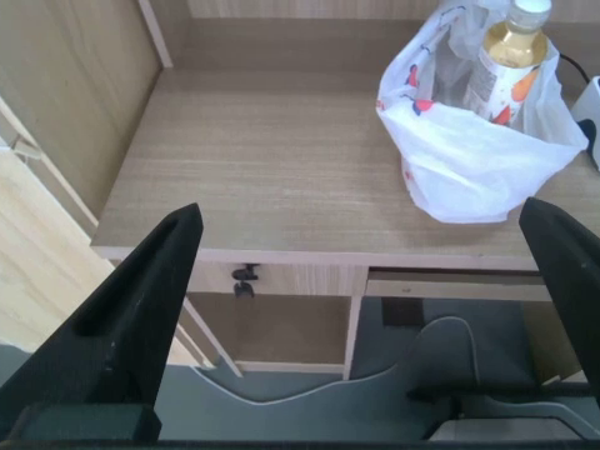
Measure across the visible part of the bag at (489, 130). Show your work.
True size ≈ 23.1 cm
Edges: (410, 41), (540, 187)
Size in the image = sqrt((540 - 410)^2 + (187 - 41)^2) = 195 px
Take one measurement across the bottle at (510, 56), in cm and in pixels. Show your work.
True size ≈ 6.4 cm
Edges: (483, 45), (538, 68)
Size in the image = sqrt((538 - 483)^2 + (68 - 45)^2) = 60 px
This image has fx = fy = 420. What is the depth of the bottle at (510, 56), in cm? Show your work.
Distance from the camera = focal length * true size / size in the image = 420 * 6.4 / 60 = 44.8 cm
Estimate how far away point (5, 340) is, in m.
0.988
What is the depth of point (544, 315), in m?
1.053
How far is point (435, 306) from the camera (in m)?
1.192
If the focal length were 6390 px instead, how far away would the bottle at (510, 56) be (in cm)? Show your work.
Distance from the camera = focal length * true size / size in the image = 6390 * 6.4 / 60 = 681.6 cm
